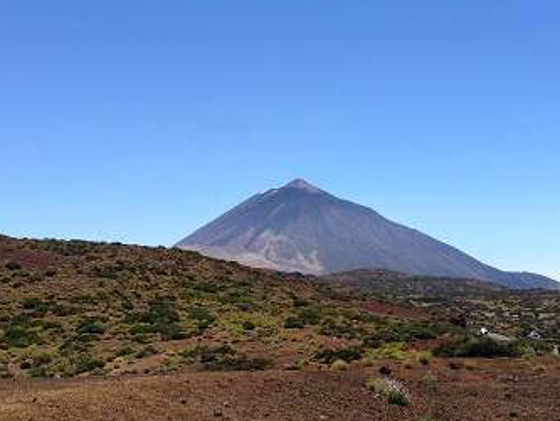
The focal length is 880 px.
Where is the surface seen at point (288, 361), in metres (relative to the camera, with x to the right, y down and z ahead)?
(0.31, 5.44, 31.68)

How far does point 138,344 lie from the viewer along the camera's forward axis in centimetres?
3726

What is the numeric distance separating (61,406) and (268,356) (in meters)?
17.5

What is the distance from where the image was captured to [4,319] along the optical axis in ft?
145

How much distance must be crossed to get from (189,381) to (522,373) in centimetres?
1517

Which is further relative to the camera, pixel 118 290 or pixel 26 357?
pixel 118 290

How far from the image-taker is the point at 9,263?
6243 cm

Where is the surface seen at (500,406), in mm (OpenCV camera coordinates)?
(6182, 5502, 24484)

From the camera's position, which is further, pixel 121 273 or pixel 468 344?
pixel 121 273

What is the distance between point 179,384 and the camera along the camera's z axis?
68.0ft

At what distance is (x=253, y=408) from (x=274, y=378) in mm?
3895

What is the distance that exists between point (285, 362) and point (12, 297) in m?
26.0

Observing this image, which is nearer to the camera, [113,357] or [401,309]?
[113,357]

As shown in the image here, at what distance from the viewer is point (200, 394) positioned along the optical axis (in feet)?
65.8

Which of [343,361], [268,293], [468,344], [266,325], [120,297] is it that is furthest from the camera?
[268,293]

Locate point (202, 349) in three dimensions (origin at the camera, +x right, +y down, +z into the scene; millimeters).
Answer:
(-3045, 5474, 34642)

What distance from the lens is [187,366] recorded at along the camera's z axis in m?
30.7

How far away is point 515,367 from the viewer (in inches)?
1293

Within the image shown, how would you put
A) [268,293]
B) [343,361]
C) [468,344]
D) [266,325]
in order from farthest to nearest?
[268,293]
[266,325]
[468,344]
[343,361]

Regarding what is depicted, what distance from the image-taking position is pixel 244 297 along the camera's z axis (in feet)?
189

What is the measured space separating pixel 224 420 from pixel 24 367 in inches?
590

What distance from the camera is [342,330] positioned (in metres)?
43.2

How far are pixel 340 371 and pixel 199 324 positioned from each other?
17.5m
